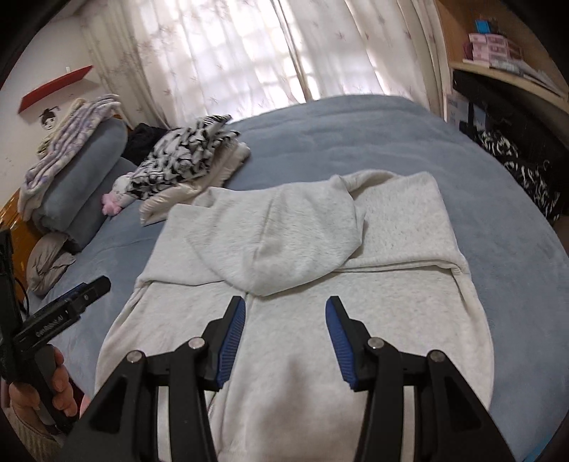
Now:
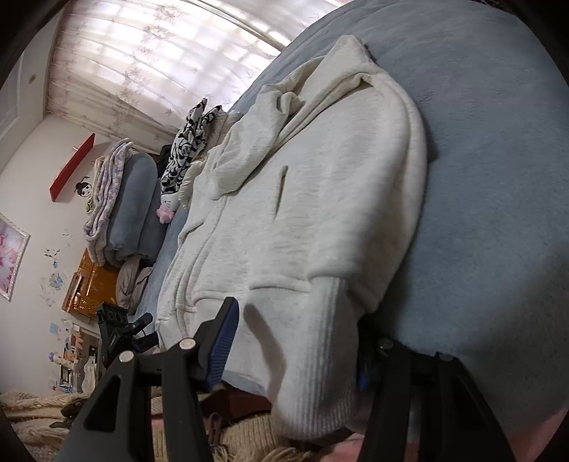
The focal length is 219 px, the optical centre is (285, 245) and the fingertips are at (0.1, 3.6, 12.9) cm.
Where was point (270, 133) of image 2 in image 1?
[335, 253]
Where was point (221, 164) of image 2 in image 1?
[263, 257]
